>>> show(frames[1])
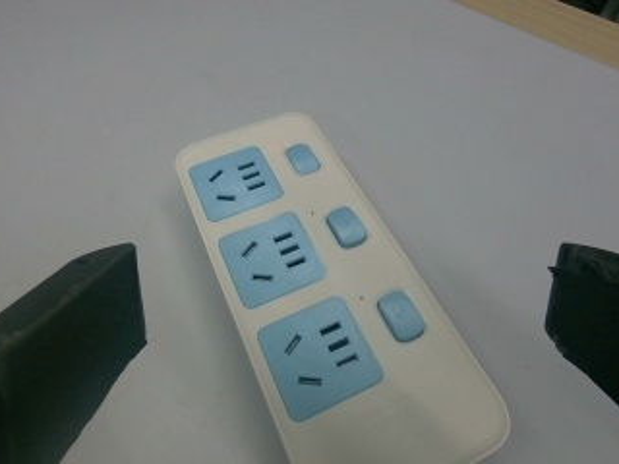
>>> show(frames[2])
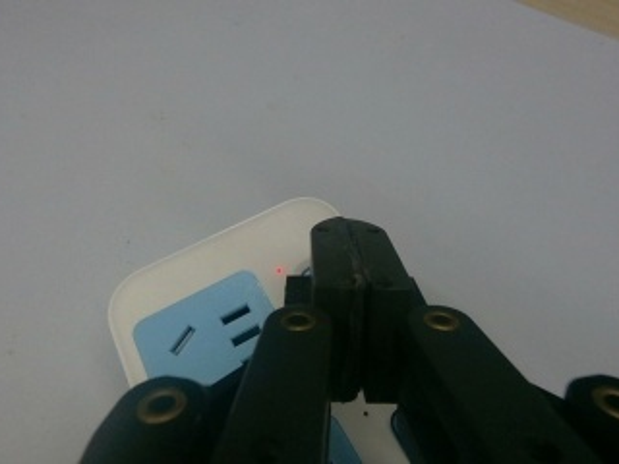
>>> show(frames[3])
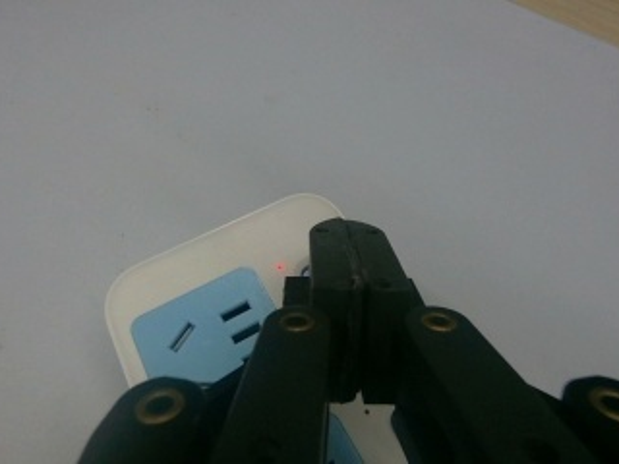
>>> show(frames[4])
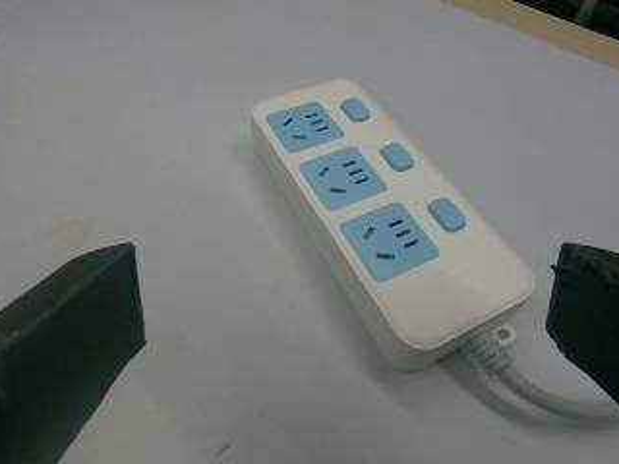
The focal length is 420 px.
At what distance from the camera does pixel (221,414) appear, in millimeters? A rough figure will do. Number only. 171
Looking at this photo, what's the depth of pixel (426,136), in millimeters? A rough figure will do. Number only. 273
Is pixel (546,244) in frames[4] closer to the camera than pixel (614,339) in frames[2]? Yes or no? no
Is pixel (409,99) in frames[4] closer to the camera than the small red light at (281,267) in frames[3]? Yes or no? no
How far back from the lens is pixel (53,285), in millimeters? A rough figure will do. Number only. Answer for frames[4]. 71
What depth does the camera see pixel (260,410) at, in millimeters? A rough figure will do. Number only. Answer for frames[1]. 161
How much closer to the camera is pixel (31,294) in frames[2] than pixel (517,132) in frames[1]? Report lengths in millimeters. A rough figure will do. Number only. 101
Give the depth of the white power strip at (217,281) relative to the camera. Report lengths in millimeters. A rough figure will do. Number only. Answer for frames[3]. 110
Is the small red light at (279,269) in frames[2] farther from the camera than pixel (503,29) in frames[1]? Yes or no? no
